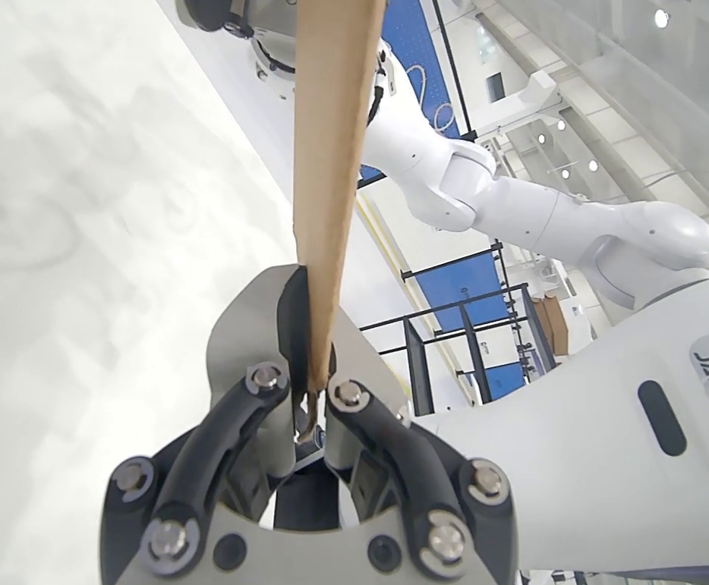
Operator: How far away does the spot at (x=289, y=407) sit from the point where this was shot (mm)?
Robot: 91
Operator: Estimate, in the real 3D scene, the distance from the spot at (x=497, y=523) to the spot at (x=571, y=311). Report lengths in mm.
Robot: 2181
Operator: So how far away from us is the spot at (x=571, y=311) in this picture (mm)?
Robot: 1961
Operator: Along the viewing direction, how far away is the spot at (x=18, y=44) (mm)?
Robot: 253
